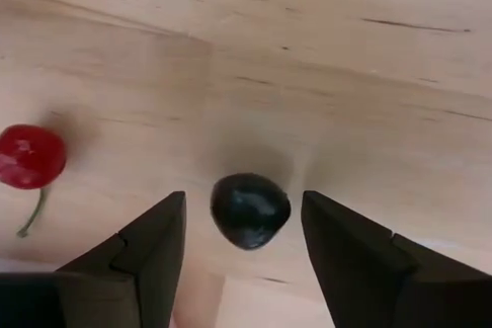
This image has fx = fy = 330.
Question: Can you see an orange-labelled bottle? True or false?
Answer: False

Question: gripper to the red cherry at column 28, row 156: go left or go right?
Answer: Left

